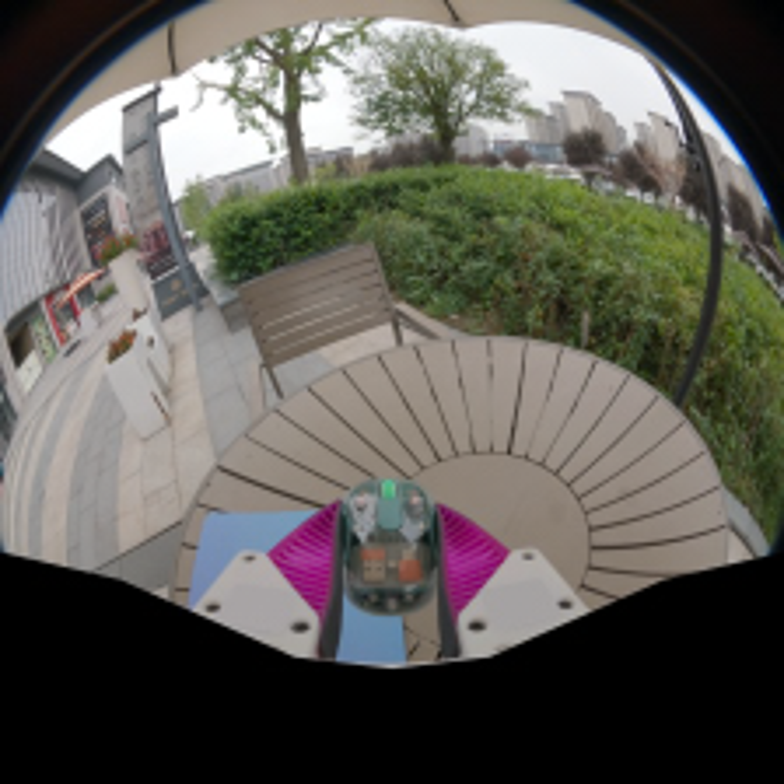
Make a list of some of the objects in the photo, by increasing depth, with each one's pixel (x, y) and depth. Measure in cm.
- blue mat: [365, 638], 21.9 cm
- brown slatted chair: [334, 295], 97.4 cm
- white planter: [141, 397], 156.2 cm
- white planter: [145, 327], 210.6 cm
- tree: [197, 204], 343.9 cm
- tree: [516, 155], 429.2 cm

